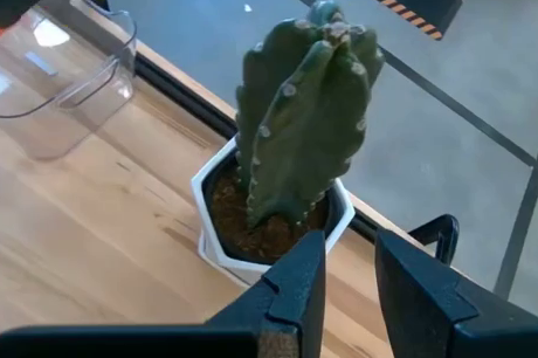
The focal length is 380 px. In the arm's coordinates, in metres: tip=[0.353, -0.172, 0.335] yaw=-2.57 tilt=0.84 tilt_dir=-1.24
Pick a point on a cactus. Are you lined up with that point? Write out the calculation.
Cactus: pixel (312, 68)
Where the gripper would land if lowered straight down: (244, 332)
Error right in the picture ≈ -0.012 m (measured parallel to the ground, though from here the point appears right of the landing spot)
Error up in the picture ≈ 0.066 m
Picture right, in the arm's axes = (cos(yaw), sin(yaw)) = (cos(-2.57), sin(-2.57)) = (-0.841, -0.541)
Picture up, in the arm's axes = (-sin(yaw), cos(yaw)) = (0.541, -0.841)
Move = error right · picture right + error up · picture up = -0.012 · (-0.841, -0.541) + 0.066 · (0.541, -0.841) = (0.046, -0.049) m
Target = tip + move = (0.353, -0.172) + (0.046, -0.049) = (0.399, -0.221) m
Distance to move = √(0.046² + (-0.049)²) = 0.067 m
Lined up (within 0.02 m)? 0.067 ≥ 0.02, so no
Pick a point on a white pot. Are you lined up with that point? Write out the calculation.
White pot: pixel (242, 268)
Where the gripper would land if lowered straight down: (244, 332)
Error right in the picture ≈ -0.018 m
Error up in the picture ≈ 0.037 m
Picture right, in the arm's axes = (cos(yaw), sin(yaw)) = (cos(-2.57), sin(-2.57)) = (-0.841, -0.541)
Picture up, in the arm's axes = (-sin(yaw), cos(yaw)) = (0.541, -0.841)
Move = error right · picture right + error up · picture up = -0.018 · (-0.841, -0.541) + 0.037 · (0.541, -0.841) = (0.035, -0.021) m
Target = tip + move = (0.353, -0.172) + (0.035, -0.021) = (0.388, -0.193) m
Distance to move = √(0.035² + (-0.021)²) = 0.041 m
Lined up (within 0.02 m)? 0.041 ≥ 0.02, so no
